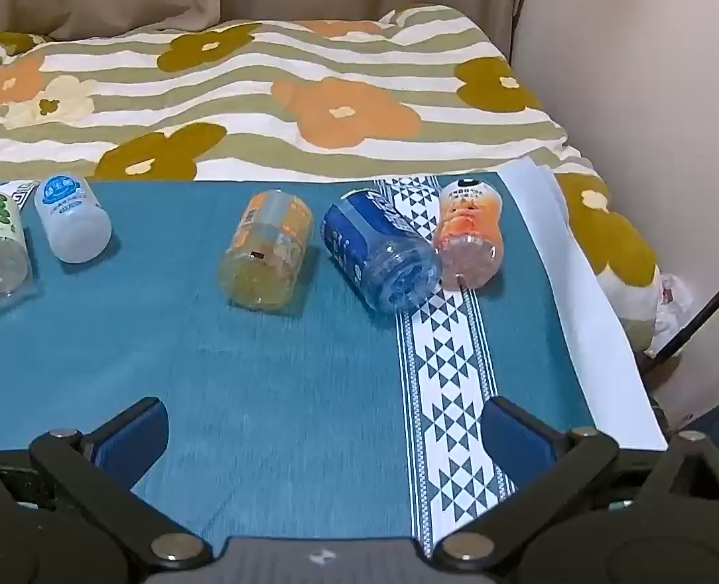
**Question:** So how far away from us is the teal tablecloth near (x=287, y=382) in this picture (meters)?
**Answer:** 0.336 meters.

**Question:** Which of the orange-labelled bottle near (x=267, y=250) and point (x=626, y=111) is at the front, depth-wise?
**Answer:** The orange-labelled bottle near (x=267, y=250).

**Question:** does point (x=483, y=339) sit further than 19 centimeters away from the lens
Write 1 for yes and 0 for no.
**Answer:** 1

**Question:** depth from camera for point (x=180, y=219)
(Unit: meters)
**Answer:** 0.437 meters.

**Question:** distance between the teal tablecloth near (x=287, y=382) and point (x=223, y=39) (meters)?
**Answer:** 1.079 meters.

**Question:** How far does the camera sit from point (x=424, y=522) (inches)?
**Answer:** 10.9 inches.

